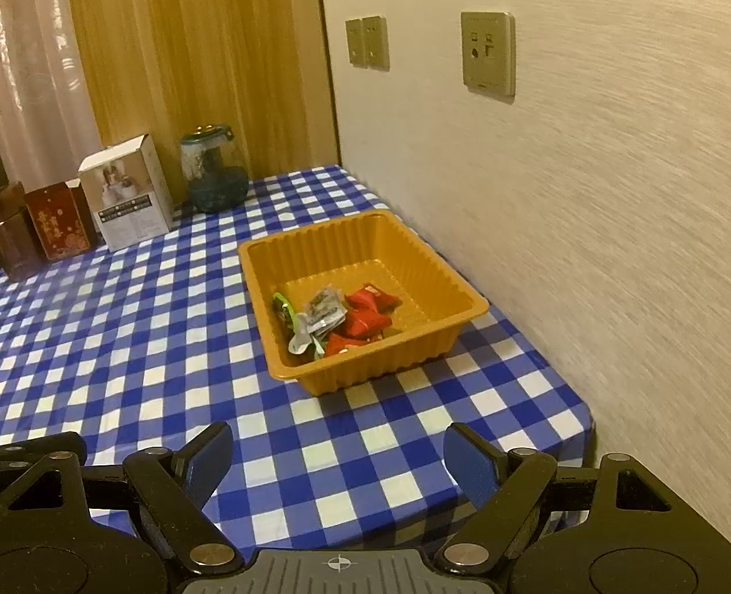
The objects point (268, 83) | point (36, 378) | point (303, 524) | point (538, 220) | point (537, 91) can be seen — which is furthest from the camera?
point (268, 83)

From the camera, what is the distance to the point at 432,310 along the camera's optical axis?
489mm

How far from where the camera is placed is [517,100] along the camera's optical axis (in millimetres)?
365

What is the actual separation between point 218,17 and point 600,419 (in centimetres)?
91.4

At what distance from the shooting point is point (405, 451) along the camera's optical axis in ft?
1.164

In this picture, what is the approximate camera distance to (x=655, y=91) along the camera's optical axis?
8.71 inches

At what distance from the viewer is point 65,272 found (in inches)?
27.67

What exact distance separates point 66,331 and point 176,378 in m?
0.264

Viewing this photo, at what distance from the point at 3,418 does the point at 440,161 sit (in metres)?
0.669

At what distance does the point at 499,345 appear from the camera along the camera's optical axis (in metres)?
0.452

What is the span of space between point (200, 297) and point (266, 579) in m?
0.579

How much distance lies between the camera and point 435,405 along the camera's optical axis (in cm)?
39.4

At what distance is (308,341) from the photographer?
16.91 inches

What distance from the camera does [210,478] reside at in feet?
0.339

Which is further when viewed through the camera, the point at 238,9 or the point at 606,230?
the point at 238,9

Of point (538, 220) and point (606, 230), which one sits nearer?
point (606, 230)

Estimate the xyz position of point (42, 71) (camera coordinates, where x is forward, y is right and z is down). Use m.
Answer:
(1.160, -1.218, -0.906)

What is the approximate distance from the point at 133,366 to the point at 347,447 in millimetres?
294

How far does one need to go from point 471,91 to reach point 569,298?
0.793ft

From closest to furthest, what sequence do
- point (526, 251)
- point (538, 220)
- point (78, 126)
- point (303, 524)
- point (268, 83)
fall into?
1. point (303, 524)
2. point (538, 220)
3. point (526, 251)
4. point (268, 83)
5. point (78, 126)

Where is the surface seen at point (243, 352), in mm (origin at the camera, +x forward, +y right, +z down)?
(481, -140, 62)

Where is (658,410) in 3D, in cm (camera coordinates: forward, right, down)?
(28.5, 23.9, 8.6)

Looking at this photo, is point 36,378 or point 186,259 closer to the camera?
point 36,378
